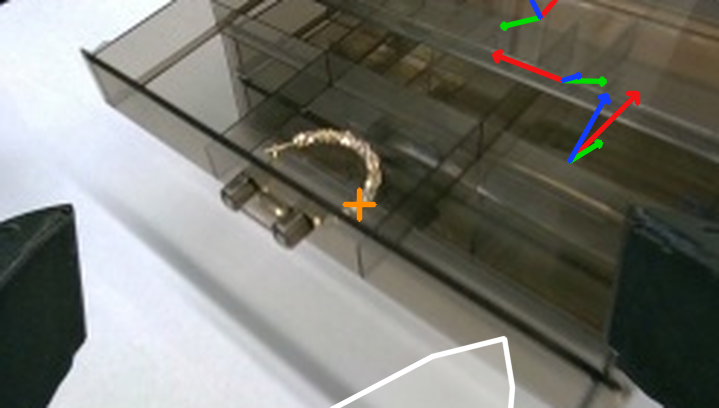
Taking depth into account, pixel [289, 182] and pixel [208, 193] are 142 millimetres apart.
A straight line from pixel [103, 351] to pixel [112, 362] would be 8 millimetres long.
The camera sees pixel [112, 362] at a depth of 260 millimetres.
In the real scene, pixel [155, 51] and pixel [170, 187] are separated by 81 millimetres, point to point.
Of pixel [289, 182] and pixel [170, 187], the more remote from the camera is pixel [170, 187].
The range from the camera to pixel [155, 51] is 274 millimetres.
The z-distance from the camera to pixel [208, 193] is 324 millimetres.
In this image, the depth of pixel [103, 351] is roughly 264 millimetres.
